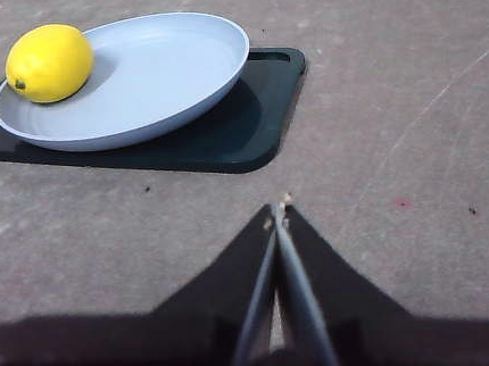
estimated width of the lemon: 0.068 metres
